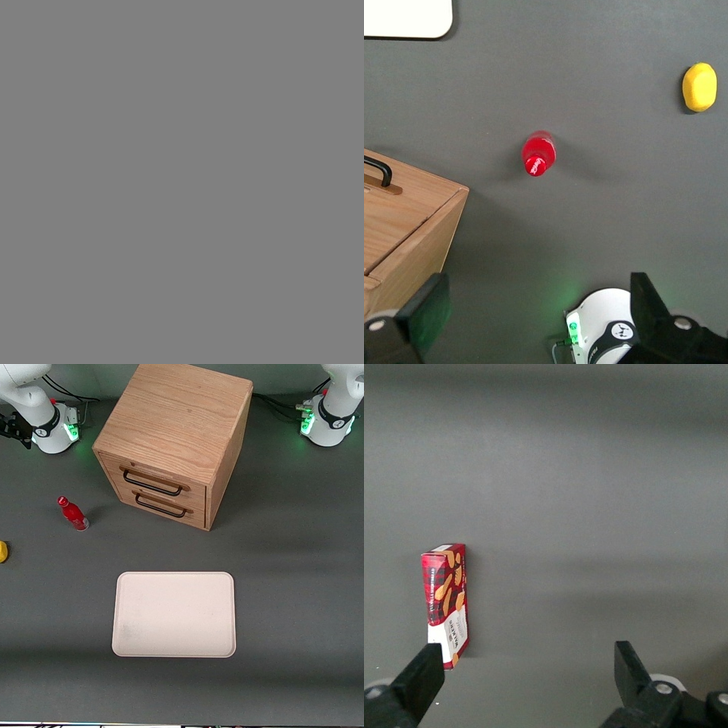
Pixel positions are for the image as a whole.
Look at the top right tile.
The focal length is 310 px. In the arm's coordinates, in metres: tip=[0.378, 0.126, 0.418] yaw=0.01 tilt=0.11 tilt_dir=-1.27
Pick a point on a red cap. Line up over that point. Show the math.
Red cap: pixel (536, 168)
Spot straight below the gripper: (543, 170)
Gap right in the picture ≈ -0.008 m
Gap up in the picture ≈ 0.004 m
Picture right, in the arm's axes = (cos(yaw), sin(yaw)) = (cos(0.01), sin(0.01)) = (1.000, 0.010)
Picture up, in the arm's axes = (-sin(yaw), cos(yaw)) = (-0.010, 1.000)
Move = gap right × picture right + gap up × picture up = -0.008 × (1.000, 0.010) + 0.004 × (-0.010, 1.000) = (-0.008, 0.004) m
Goal = tip + move = (0.378, 0.126) + (-0.008, 0.004) = (0.370, 0.130) m
Distance to move = √((-0.008)² + 0.004²) = 0.009 m
Lined up already (within 0.02 m)? 0.009 < 0.02, so yes
